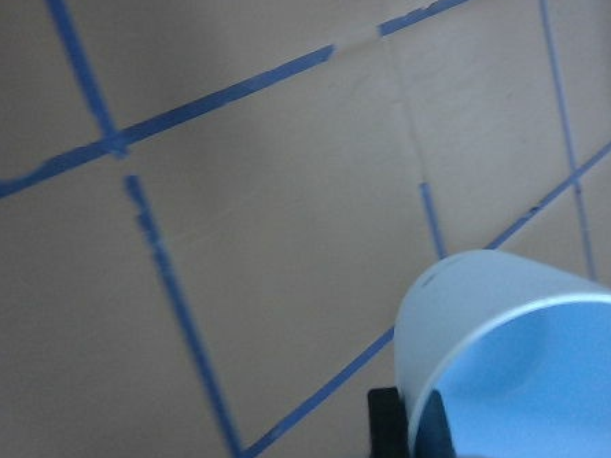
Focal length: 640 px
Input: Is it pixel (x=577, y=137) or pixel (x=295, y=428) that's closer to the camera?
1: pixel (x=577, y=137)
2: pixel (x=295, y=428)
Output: 2
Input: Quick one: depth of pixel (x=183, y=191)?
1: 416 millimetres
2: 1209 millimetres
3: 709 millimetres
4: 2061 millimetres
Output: 1
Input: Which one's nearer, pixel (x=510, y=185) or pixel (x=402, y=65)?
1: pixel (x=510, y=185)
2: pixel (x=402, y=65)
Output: 2
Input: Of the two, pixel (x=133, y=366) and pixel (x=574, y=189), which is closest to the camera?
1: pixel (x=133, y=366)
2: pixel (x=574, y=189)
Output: 1
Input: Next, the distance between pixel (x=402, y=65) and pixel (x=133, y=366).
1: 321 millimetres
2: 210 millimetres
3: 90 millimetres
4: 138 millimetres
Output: 1
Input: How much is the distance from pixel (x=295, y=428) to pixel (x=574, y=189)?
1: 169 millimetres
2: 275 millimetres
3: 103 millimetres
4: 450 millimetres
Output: 4
